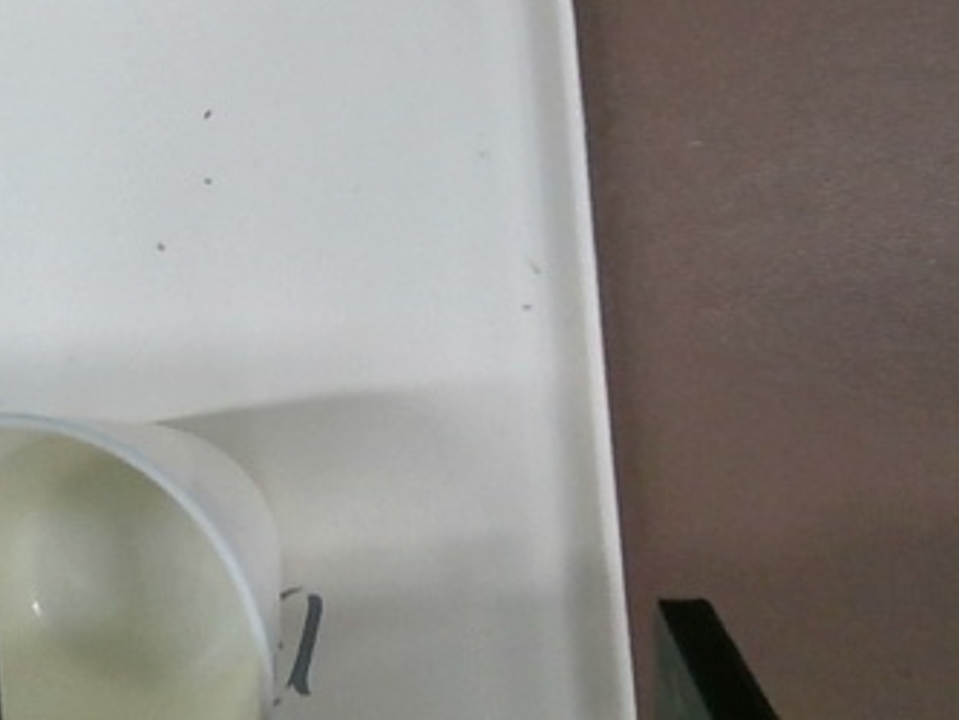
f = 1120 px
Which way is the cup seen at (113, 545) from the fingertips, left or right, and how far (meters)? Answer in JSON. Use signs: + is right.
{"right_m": -0.048}

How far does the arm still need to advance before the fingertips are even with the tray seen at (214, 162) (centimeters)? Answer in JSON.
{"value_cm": 8.3}

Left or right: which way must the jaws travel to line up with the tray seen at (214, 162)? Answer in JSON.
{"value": "left"}

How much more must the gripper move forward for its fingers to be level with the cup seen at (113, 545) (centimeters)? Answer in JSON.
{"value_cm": 6.8}

